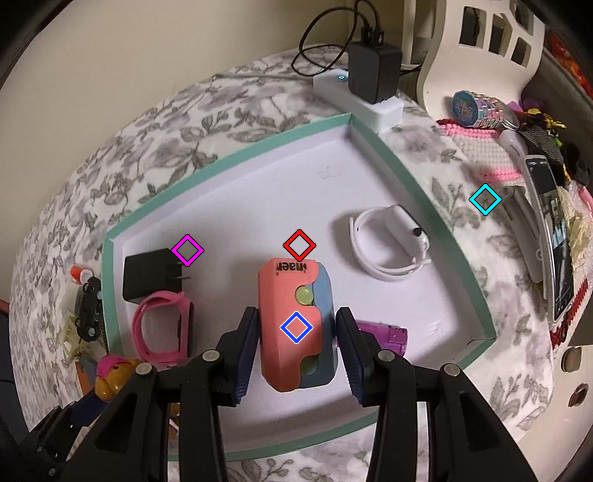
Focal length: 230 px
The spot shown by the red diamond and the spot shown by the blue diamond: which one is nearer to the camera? The spot shown by the blue diamond
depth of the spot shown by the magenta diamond 19.1 cm
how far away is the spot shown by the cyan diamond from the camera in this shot 16.7 cm
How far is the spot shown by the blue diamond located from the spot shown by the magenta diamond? 13.6 cm
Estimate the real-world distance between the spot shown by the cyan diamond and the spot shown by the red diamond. 19.9 cm
